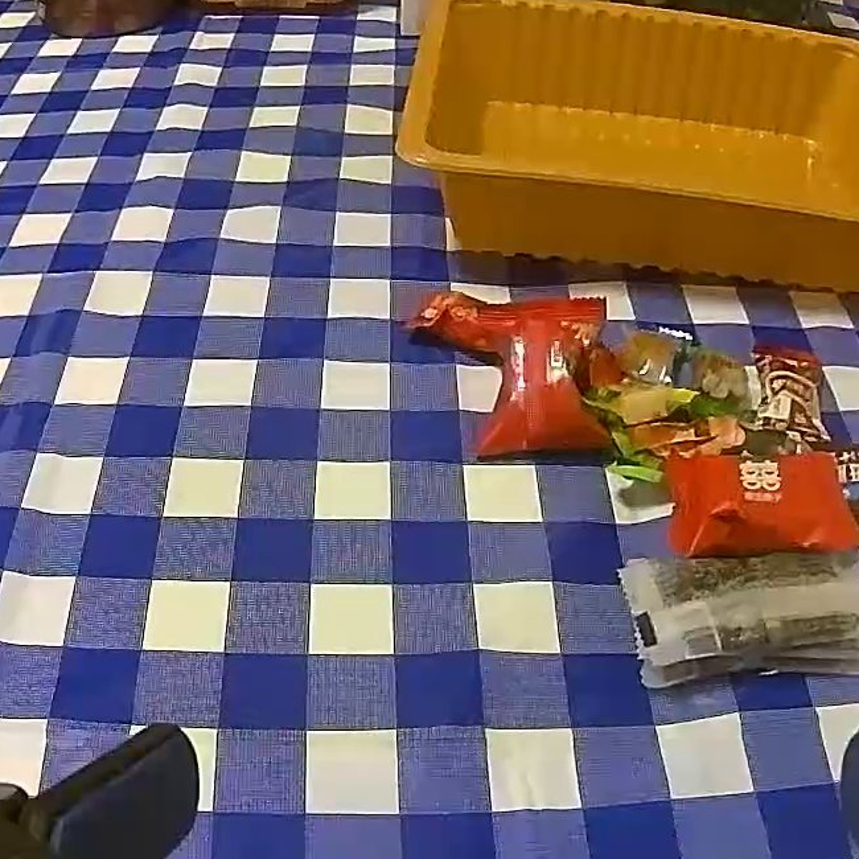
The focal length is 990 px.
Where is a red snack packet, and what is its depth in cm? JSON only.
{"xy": [734, 508], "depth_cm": 33.4}
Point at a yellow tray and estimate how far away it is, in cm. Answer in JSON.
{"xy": [572, 126], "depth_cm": 55.7}
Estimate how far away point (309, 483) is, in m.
0.361
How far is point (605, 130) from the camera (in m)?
0.557
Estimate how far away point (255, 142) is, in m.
0.513
